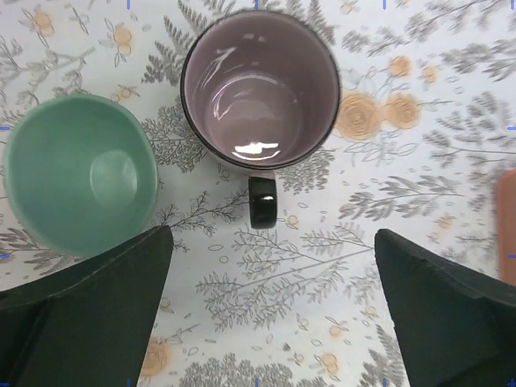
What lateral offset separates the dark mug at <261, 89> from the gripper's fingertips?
11 mm left
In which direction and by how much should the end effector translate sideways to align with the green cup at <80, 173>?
140 mm left
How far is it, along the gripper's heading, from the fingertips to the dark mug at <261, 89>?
155 mm
